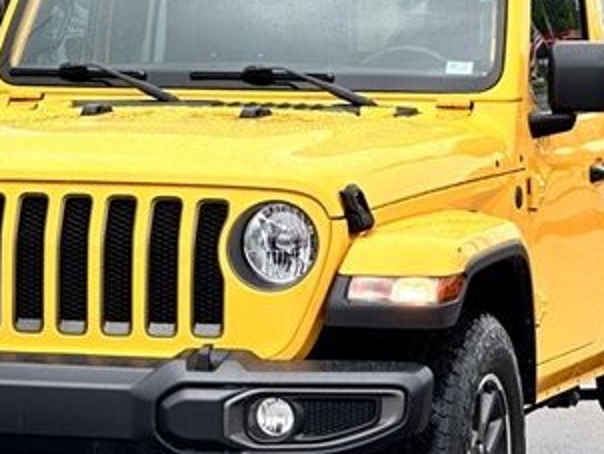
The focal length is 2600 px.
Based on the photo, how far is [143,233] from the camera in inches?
250

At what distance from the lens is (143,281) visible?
20.8ft

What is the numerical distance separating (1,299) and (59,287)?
16cm

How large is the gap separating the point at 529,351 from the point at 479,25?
3.33 ft

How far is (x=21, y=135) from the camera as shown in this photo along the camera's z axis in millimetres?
6865

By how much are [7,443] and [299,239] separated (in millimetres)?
867

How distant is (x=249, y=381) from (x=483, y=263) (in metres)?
0.79

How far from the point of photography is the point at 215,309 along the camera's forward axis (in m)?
6.37

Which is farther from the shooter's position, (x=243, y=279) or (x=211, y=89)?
(x=211, y=89)

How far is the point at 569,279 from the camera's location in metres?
7.83

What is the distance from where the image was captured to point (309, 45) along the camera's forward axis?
303 inches

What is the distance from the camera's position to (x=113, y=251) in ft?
21.0

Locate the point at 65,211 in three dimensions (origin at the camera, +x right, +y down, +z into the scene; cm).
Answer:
(-59, -4, 644)

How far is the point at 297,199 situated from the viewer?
249 inches

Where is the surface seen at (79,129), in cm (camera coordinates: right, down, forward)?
(-60, -26, 695)

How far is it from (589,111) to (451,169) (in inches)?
25.9

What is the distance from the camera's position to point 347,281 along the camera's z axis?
6.31 meters

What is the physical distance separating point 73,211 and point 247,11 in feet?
5.01

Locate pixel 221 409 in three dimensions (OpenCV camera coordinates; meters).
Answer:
(-0.19, 0.43, 6.12)

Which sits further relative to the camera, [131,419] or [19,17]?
[19,17]
